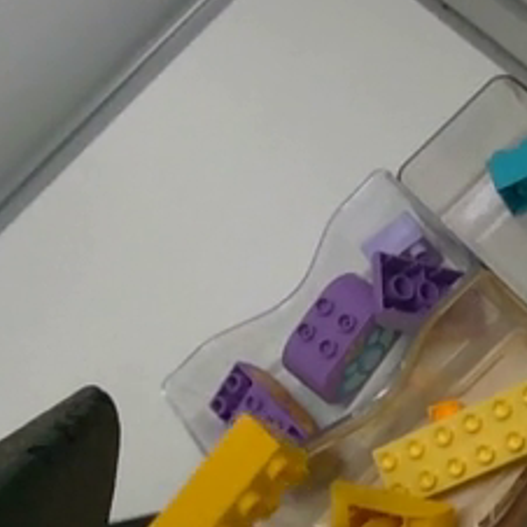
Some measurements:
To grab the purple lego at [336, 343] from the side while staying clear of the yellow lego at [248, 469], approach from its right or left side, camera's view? Right.
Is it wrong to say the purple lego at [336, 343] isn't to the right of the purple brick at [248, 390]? Yes.
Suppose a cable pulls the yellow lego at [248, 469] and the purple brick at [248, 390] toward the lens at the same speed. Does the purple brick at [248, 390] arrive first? No.
